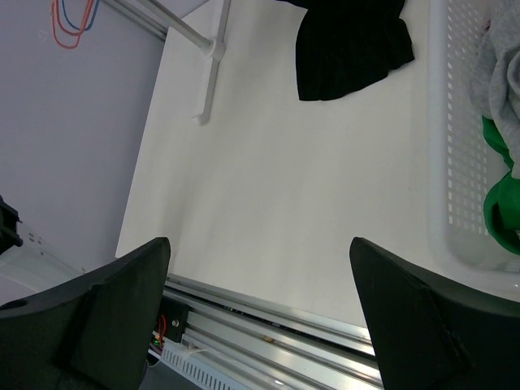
How far must you still advance to be level with the grey garment near (496, 77) (mm)? Roughly is fine. Number only. 148
I want to know the distance between the gripper fingertips and the white basket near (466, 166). Report lengths in mm. Roughly is fine. Number only. 240
left/right distance from the fingertips to the grey garment near (496, 77)
Report lengths in mm. Roughly is fine. right 184
